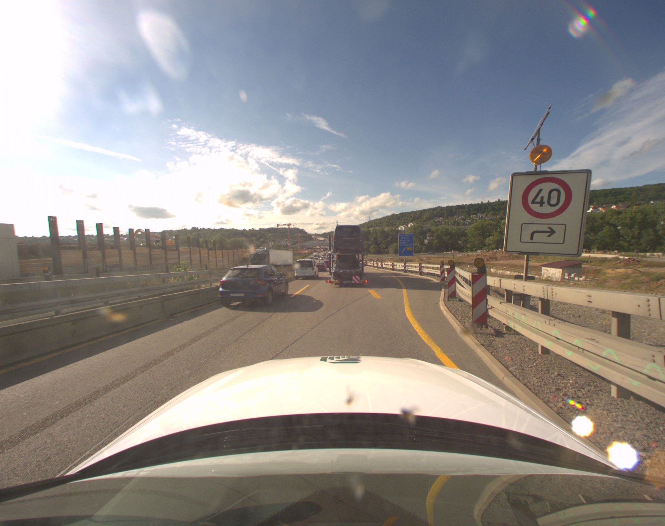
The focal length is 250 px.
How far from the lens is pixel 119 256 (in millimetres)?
27418

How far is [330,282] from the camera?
1502 cm

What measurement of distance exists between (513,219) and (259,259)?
43.3m

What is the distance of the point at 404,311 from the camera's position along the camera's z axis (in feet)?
24.7

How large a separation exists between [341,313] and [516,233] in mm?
4577

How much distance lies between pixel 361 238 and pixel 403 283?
4.32m

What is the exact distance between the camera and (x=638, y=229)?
4237 mm

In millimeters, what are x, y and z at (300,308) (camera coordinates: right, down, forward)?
(-1184, 1494, 8094)

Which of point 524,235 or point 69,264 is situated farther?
point 69,264

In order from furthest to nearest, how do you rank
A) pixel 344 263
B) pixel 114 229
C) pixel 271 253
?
pixel 271 253, pixel 114 229, pixel 344 263

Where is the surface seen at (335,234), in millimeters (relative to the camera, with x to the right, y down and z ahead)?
(-73, -1662, 15413)

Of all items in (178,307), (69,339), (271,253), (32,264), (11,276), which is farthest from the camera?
(271,253)

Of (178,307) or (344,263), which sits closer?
(178,307)

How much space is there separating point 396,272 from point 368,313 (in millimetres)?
24977

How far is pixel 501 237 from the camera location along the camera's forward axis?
545cm

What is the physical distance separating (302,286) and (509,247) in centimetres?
1184

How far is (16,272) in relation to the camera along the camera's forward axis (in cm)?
1896

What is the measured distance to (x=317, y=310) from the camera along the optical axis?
25.1 ft

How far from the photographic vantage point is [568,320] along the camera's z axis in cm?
607

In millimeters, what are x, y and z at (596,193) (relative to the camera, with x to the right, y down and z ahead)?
(4765, -1228, 4573)

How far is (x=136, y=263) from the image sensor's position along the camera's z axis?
29.7 m

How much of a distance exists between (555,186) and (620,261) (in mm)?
101754
